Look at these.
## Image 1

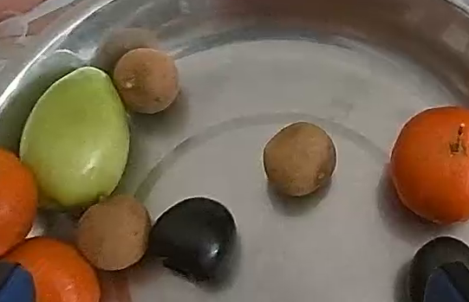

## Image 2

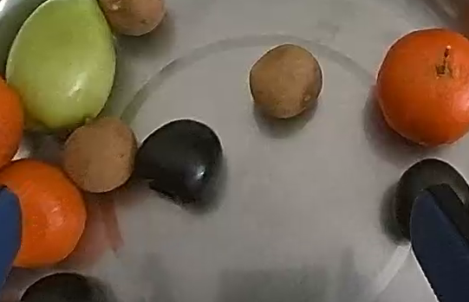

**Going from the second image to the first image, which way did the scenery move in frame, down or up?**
Down

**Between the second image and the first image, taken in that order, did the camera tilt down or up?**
Up

